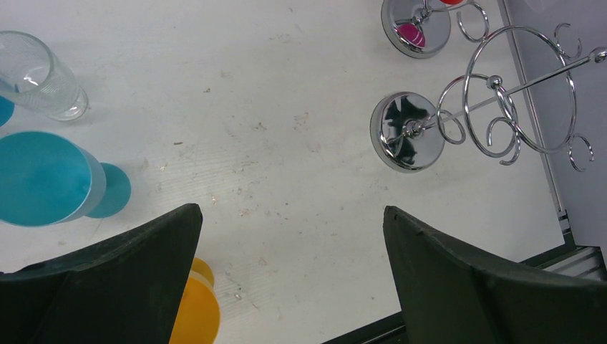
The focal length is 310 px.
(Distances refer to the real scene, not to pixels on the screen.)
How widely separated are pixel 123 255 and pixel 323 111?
465 millimetres

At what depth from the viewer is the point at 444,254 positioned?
8.6cm

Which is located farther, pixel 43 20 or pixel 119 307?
pixel 43 20

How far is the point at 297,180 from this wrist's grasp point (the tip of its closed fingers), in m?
0.35

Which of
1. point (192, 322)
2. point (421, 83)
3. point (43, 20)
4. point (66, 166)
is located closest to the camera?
point (192, 322)

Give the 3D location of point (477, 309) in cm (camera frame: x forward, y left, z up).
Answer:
(6.9, -4.0, -3.0)

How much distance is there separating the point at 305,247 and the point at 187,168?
0.21 meters

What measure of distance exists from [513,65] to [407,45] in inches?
11.12

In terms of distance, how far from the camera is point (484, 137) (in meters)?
0.62

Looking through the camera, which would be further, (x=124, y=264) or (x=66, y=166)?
(x=66, y=166)

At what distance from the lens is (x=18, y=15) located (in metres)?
0.41

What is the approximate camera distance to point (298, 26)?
527mm

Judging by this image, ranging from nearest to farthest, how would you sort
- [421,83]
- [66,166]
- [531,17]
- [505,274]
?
1. [505,274]
2. [66,166]
3. [421,83]
4. [531,17]

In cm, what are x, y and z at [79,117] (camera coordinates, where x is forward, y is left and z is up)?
(41.7, 30.3, 7.9)

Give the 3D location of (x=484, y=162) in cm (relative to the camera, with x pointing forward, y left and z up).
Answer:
(61.3, -36.5, 2.7)

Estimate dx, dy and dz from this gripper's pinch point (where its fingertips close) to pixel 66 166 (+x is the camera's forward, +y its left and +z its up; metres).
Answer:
(0.173, 0.243, 0.027)

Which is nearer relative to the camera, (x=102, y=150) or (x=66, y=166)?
(x=66, y=166)

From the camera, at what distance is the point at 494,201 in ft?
2.00

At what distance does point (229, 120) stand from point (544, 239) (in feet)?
2.21

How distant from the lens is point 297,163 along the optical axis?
500mm

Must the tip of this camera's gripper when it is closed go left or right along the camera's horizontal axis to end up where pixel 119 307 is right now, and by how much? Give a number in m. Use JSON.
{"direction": "left", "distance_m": 0.045}

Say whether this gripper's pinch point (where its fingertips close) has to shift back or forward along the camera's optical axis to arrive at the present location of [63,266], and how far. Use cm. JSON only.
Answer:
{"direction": "back", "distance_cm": 7.6}

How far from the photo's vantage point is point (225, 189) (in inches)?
18.22

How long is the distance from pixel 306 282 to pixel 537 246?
1.647 feet

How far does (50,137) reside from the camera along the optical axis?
27.0 centimetres

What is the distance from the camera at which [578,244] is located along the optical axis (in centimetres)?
68.1

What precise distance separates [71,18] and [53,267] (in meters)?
0.50
